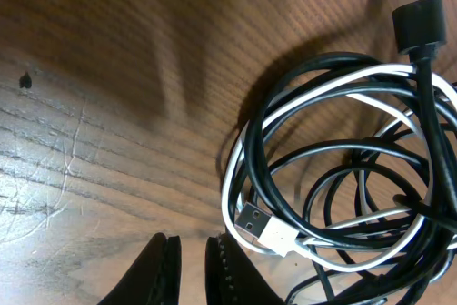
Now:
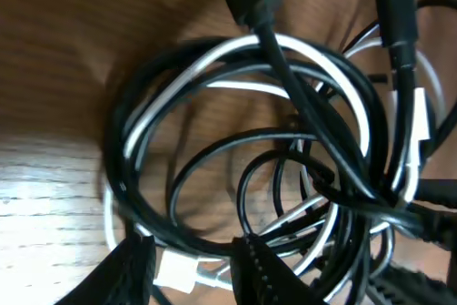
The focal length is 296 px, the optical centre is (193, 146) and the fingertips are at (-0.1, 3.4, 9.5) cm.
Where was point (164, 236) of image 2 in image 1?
[274, 206]
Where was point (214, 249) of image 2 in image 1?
[309, 227]
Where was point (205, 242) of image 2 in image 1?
[302, 220]
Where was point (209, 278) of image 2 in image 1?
[303, 249]
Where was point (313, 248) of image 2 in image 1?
[394, 248]
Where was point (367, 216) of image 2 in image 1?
[453, 232]
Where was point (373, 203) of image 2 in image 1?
out of view
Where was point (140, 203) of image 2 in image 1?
[266, 174]
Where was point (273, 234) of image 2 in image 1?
[350, 230]
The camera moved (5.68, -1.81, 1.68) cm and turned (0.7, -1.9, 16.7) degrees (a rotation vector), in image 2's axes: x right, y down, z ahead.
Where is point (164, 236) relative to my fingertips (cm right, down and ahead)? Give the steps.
In image 1: (274, 206)
Lens distortion: small
Without the rotation = (274, 206) rotated by (-0.7, 1.9, -16.7) degrees = (299, 183)
Disparity in x = 299 - 164 = 135 px
Pixels from centre = 299 - 193 = 106 px
Depth = (focal length * move right - pixels from centre * move ahead) / disparity = (296 * 5.68 - 106 * 1.68) / 135 = (1681.28 - 178.08) / 135 = 1503.2 / 135 = 11.1 cm
Right of the camera = (x - centre x) * depth / focal length = (164 - 193) * 11.1 / 296 = -1.1 cm
Down from the camera = (y - centre y) * depth / focal length = (236 - 146) * 11.1 / 296 = 3.4 cm
Offset = (right, down, depth) - fingertips = (-1.1, 3.4, 11.1) - (-0.1, 3.4, 9.5) = (-1.0, 0.0, 1.6) cm
Is that point where the fingertips would close? maybe
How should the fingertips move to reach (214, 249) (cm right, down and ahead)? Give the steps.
In image 1: (309, 227)
Lens distortion: small
Without the rotation = (309, 227) rotated by (-0.7, 1.9, -16.7) degrees = (340, 193)
Disparity in x = 340 - 214 = 126 px
Pixels from centre = 340 - 193 = 147 px
Depth = (focal length * move right - pixels from centre * move ahead) / disparity = (296 * 5.68 - 147 * 1.68) / 126 = (1681.28 - 246.96) / 126 = 1434.32 / 126 = 11.4 cm
Right of the camera = (x - centre x) * depth / focal length = (214 - 193) * 11.4 / 296 = 0.8 cm
Down from the camera = (y - centre y) * depth / focal length = (249 - 146) * 11.4 / 296 = 4.0 cm
Offset = (right, down, depth) - fingertips = (0.8, 4.0, 11.4) - (-0.1, 3.4, 9.5) = (0.9, 0.6, 1.9) cm
Is that point where the fingertips would close? maybe
